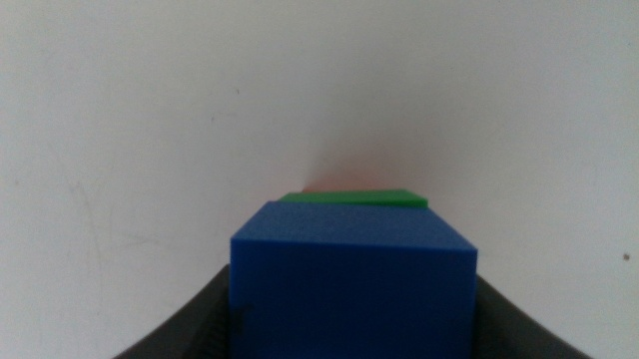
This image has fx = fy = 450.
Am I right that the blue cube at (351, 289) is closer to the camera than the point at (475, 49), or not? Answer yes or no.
yes

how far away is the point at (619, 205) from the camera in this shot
237 millimeters

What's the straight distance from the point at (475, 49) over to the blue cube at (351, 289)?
188 millimeters

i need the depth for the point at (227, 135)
241 millimeters

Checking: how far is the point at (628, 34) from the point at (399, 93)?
124 millimeters

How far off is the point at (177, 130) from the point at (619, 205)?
236 millimeters

